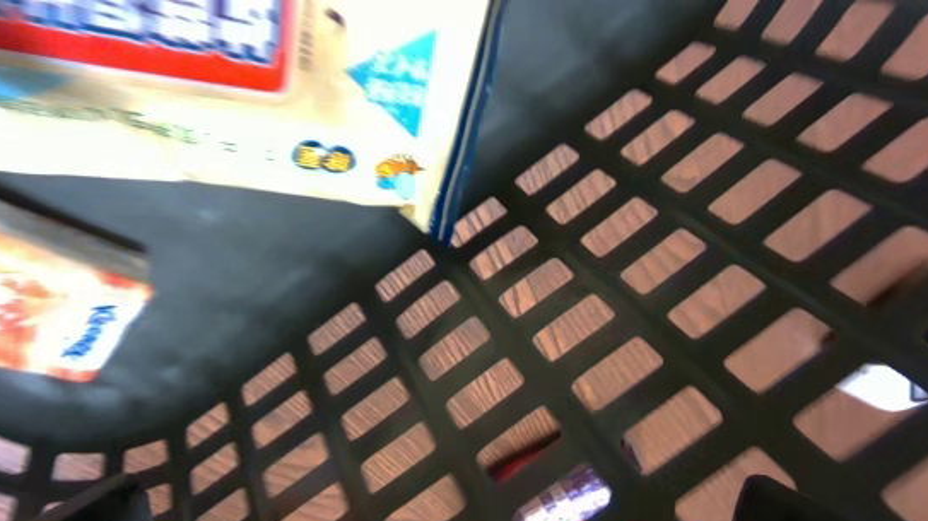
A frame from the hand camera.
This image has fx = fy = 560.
Looking at this image, is the small orange tissue packet placed to the right or the left of the yellow wipes pack?
Answer:
left
Starting from the small orange tissue packet, which way in the image do you go to reach the yellow wipes pack: up or down?
Answer:
up
Is 2 inches of forward travel too little to carry the fingertips to the point where they line up with the small orange tissue packet? Reply YES or NO.
Answer:
YES
